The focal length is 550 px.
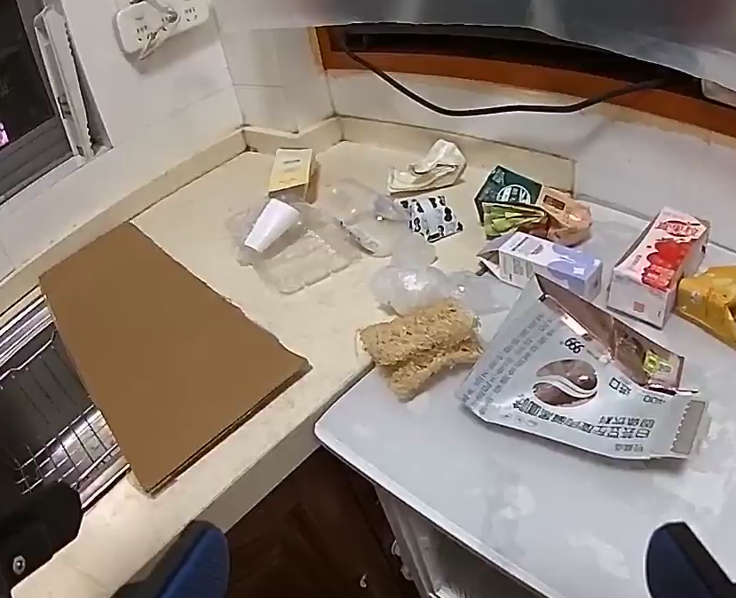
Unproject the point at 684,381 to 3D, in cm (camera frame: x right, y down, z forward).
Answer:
(23.1, 5.6, 34.6)

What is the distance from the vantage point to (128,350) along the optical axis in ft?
1.654

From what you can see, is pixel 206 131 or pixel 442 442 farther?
pixel 206 131

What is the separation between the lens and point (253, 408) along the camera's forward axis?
404 millimetres

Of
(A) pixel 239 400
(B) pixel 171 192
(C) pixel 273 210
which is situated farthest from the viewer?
(B) pixel 171 192

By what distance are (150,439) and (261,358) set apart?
0.376ft

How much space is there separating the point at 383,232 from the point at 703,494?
0.402 meters

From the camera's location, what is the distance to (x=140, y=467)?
0.377 metres

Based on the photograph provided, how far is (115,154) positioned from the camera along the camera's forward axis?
2.431 feet

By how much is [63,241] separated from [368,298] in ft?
1.685

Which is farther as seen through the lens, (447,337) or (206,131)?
(206,131)

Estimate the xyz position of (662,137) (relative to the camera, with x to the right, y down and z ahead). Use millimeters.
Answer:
(275, -164, 452)

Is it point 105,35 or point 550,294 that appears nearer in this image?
point 550,294

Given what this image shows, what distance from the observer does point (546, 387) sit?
348 mm

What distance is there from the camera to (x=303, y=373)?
42.8 centimetres

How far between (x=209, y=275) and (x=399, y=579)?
1.489 feet

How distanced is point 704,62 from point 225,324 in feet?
1.556

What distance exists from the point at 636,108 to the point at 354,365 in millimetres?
358

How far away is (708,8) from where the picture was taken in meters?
0.321

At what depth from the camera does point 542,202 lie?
1.661 feet

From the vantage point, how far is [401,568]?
0.628 meters

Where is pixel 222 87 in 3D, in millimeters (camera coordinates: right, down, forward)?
(-243, -349, 822)

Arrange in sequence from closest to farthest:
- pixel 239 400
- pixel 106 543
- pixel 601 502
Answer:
pixel 601 502, pixel 106 543, pixel 239 400
